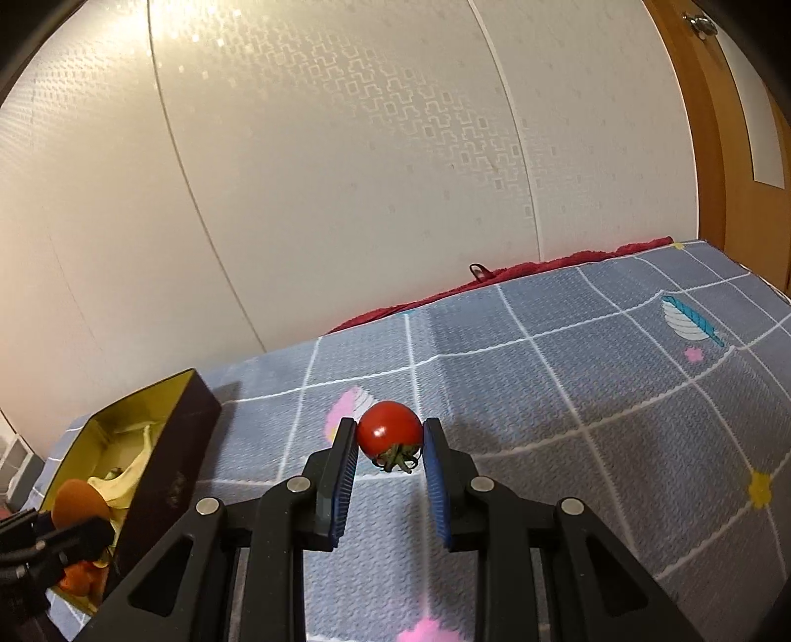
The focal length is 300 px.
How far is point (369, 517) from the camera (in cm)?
15.7
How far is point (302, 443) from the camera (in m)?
0.23
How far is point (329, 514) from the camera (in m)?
0.07
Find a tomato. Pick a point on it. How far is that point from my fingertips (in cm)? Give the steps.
Where the fingertips would meet: at (391, 428), depth ≈ 12.9 cm
Tomato: at (388, 428), depth ≈ 11.4 cm
Forward = object depth − fingertip depth = 11.4 − 12.9 = -1.5 cm
Right of the fingertips ≈ -0.1 cm
Down from the fingertips ≈ -0.4 cm
Straight-line distance = √(forward² + right² + down²) = √((-1.5)² + (-0.1)² + (-0.4)²) = 1.6 cm
